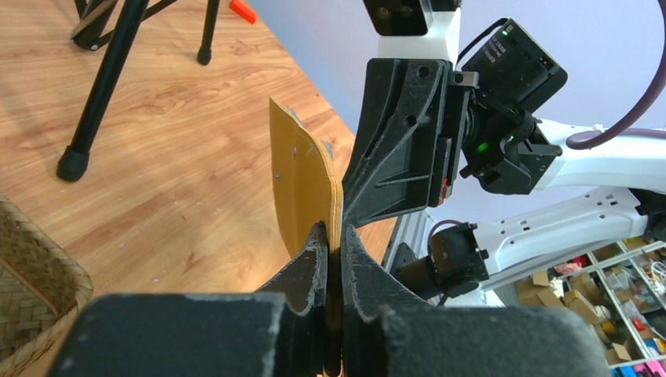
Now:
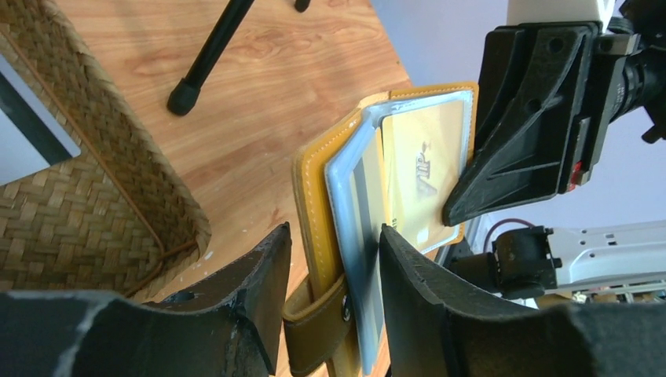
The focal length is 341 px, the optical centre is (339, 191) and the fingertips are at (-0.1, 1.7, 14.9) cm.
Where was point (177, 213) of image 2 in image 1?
[59, 275]
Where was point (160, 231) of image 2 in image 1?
[52, 297]
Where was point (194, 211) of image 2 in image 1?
[72, 270]
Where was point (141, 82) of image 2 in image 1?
[26, 156]
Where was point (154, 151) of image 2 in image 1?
[22, 220]
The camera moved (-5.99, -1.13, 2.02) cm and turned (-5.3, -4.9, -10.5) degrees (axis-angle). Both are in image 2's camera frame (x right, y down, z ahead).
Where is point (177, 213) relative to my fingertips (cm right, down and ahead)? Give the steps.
Same point in image 1: (59, 275)
Lens distortion: small
Corrected for the turn = (59, 275) rotated by (5.3, 4.9, 10.5) degrees = (100, 193)
Disparity in x = 100 − 177 = -77 px
Pixels from centre = 100 − 339 = -239 px
Depth = (focal length × move right − pixels from centre × move ahead) / disparity = (341 × (-5.99) − (-239) × 2.02) / (-77) = (-2042.59 − (-482.78)) / (-77) = -1559.81 / (-77) = 20.3 cm
Right of the camera = (x − centre x) × depth / focal length = (177 − 339) × 20.3 / 341 = -9.6 cm
Down from the camera = (y − centre y) × depth / focal length = (213 − 191) × 20.3 / 341 = 1.3 cm
From the fingertips = (right, down, depth) − fingertips = (-9.6, 1.3, 20.3) − (-0.1, 1.7, 14.9) = (-9.5, -0.4, 5.4) cm
Is that point where the fingertips would close? no
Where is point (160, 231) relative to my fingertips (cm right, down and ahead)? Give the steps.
Same point in image 1: (52, 297)
Lens distortion: small
Corrected for the turn = (52, 297) rotated by (5.3, 4.9, 10.5) degrees = (92, 211)
Disparity in x = 92 − 160 = -68 px
Pixels from centre = 92 − 339 = -247 px
Depth = (focal length × move right − pixels from centre × move ahead) / disparity = (341 × (-5.99) − (-247) × 2.02) / (-68) = (-2042.59 − (-498.94)) / (-68) = -1543.65 / (-68) = 22.7 cm
Right of the camera = (x − centre x) × depth / focal length = (160 − 339) × 22.7 / 341 = -11.9 cm
Down from the camera = (y − centre y) × depth / focal length = (231 − 191) × 22.7 / 341 = 2.7 cm
From the fingertips = (right, down, depth) − fingertips = (-11.9, 2.7, 22.7) − (-0.1, 1.7, 14.9) = (-11.8, 1.0, 7.8) cm
Is that point where the fingertips would close? no
